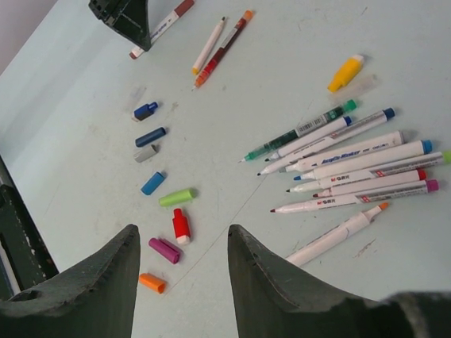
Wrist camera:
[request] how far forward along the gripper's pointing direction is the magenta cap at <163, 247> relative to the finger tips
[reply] 10.7 cm
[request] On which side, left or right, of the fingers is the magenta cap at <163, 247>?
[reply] Left
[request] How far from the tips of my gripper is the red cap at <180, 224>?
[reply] 22.0 cm
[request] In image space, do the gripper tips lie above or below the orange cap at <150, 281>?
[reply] Above
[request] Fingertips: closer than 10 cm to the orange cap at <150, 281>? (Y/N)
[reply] N
